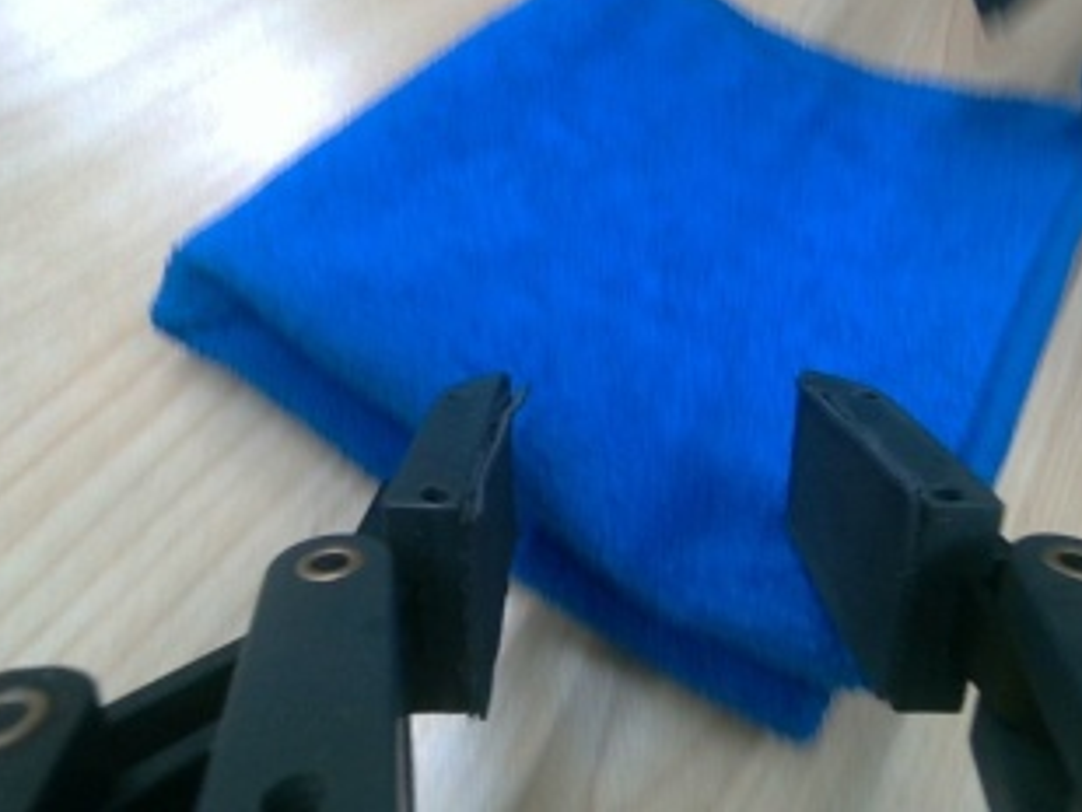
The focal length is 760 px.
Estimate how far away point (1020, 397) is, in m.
0.149
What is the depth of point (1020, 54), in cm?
22.1
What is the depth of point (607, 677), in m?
0.123
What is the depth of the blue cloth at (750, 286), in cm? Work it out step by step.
Real size ≈ 14.2 cm
Opposite edges: (428, 68), (1002, 456)
Size in the image = √((1002 - 428)² + (456 - 68)²) = 693 px
Depth = focal length × real size / size in the image = 760 × 14.2 / 693 = 15.6 cm
